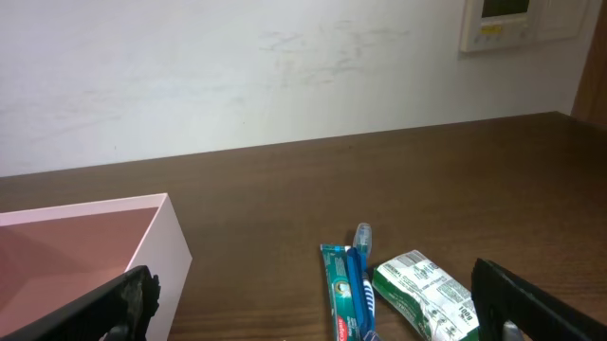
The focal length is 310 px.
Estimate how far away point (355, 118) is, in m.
0.61
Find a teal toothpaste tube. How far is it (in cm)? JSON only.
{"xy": [334, 251], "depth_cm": 32.9}
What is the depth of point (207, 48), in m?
0.54
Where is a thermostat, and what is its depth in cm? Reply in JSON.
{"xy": [500, 20], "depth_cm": 53.3}
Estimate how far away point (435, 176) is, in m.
0.46
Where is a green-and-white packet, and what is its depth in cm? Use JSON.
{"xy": [431, 298], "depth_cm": 24.4}
